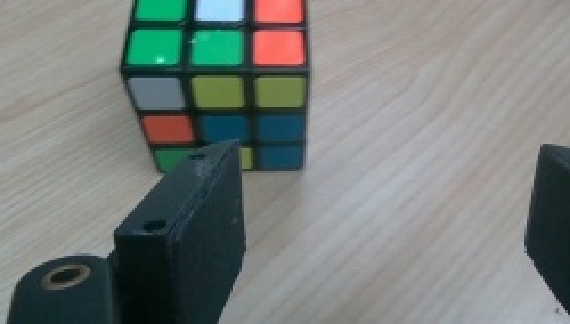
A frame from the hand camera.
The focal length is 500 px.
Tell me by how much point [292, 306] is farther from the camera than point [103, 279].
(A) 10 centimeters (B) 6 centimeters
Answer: (A) 10 centimeters
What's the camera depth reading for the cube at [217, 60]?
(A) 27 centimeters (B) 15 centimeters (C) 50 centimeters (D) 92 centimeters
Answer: (B) 15 centimeters
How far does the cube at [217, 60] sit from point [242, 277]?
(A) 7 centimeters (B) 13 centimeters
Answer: (A) 7 centimeters
